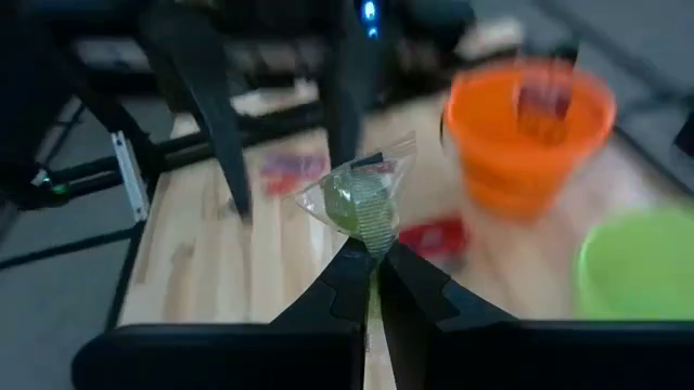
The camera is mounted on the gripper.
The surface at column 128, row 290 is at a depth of 50.5 cm.
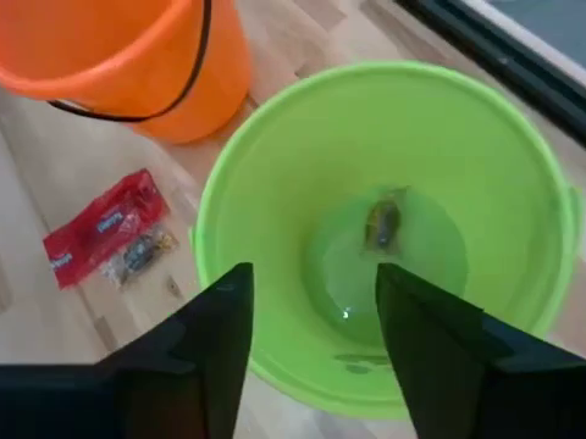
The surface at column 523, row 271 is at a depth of 16.4 cm.
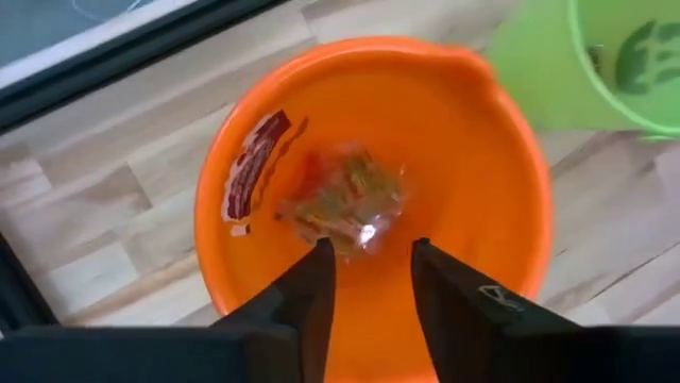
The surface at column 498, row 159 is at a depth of 17.9 cm.
